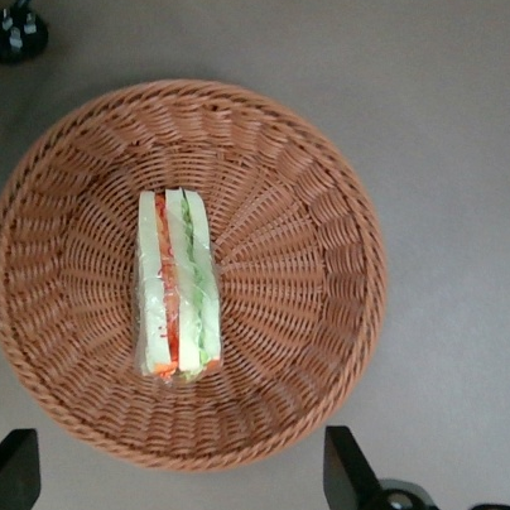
Quick one: depth of the sandwich seen at (174, 284)?
Answer:
About 32.1 cm
What would you say the width of the round reddish-brown wicker basket seen at (341, 192) is?
Answer:
About 29.1 cm
distance camera the round reddish-brown wicker basket seen at (341, 192)
Answer:
About 34.9 cm
